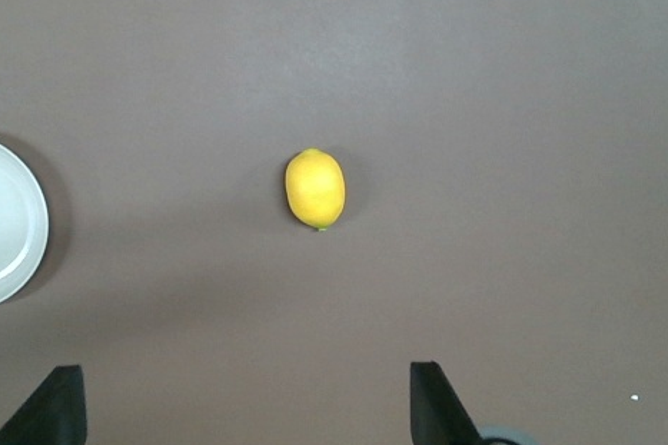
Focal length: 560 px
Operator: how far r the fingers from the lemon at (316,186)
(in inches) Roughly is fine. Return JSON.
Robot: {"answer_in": 17}
